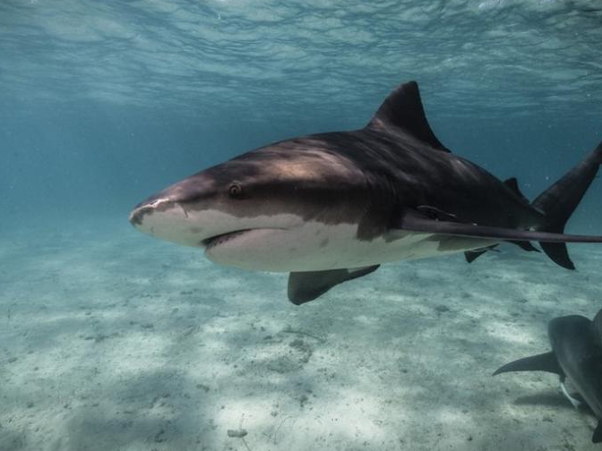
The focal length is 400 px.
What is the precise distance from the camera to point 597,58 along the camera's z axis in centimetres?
1863

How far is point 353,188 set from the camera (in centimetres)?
231

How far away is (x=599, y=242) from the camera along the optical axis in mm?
2027

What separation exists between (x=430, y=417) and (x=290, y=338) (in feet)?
11.2

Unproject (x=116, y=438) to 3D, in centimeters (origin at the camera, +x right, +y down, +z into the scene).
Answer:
(-229, 267, 509)

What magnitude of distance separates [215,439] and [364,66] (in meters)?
22.6

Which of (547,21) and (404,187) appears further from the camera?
(547,21)

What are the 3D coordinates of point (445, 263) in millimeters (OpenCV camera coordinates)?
(5622, 1475, 14985)

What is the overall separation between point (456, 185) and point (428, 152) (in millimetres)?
463

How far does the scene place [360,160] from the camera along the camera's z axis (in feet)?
8.83

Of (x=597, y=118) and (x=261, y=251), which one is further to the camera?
(x=597, y=118)

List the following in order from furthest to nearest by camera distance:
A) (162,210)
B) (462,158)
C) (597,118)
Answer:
(597,118) > (462,158) > (162,210)

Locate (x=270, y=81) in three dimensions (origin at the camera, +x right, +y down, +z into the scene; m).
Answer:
(-2.09, -10.36, 28.95)

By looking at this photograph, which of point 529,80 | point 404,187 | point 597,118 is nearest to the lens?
point 404,187

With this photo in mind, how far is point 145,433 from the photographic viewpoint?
5160mm

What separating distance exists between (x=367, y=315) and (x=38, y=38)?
76.6 ft

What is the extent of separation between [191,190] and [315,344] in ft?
20.3

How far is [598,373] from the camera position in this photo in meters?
4.37

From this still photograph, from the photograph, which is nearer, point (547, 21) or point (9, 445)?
point (9, 445)

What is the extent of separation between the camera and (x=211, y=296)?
11.2 metres

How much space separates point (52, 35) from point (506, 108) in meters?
33.5

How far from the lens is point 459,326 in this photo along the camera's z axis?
826 cm

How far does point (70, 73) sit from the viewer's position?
29529 mm
